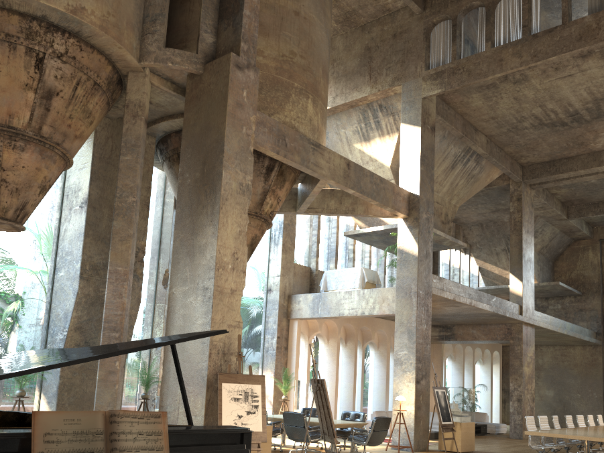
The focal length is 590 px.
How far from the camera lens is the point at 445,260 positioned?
25464mm

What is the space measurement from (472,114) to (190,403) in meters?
12.6

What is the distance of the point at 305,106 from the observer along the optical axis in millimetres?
12339

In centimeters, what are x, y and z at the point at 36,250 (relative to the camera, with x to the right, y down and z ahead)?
(-2051, 192, 4573)

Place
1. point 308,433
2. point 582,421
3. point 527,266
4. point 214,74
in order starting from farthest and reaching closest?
point 527,266, point 582,421, point 308,433, point 214,74

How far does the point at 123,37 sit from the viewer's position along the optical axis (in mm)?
9336

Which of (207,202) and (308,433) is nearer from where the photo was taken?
(207,202)

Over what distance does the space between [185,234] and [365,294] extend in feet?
24.4

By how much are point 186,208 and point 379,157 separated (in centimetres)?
931

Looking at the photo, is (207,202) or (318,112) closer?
(207,202)

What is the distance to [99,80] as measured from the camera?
9.66 metres

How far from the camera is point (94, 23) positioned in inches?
349

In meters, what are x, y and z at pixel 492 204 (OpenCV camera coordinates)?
(7.49, -0.86, 23.41)

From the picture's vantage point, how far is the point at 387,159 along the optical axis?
1747cm

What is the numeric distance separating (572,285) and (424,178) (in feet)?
53.5

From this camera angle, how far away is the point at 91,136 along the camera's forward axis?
455 inches

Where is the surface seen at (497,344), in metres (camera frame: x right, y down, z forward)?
(9.34, 5.65, 27.69)

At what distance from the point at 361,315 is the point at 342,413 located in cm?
328

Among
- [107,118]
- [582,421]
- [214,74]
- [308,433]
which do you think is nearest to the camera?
[214,74]

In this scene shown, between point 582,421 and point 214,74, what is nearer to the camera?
point 214,74

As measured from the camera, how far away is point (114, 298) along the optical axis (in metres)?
9.02

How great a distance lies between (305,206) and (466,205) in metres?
11.4

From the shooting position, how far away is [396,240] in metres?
19.0
